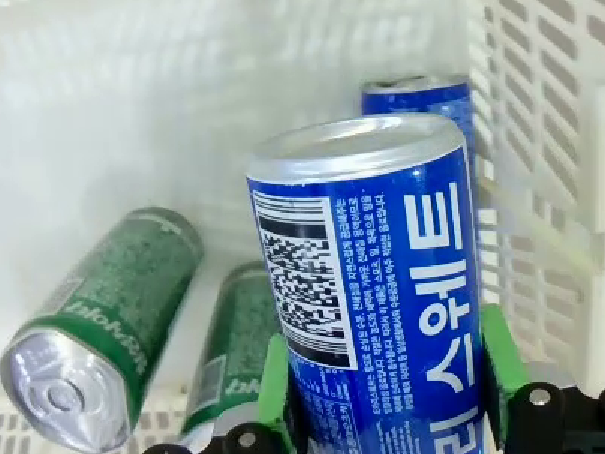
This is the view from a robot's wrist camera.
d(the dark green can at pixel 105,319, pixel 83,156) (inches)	5
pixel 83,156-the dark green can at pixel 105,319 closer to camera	dark green can at pixel 105,319
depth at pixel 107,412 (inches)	7
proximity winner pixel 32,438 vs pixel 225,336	pixel 225,336
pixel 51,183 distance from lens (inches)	11
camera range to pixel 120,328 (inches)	7
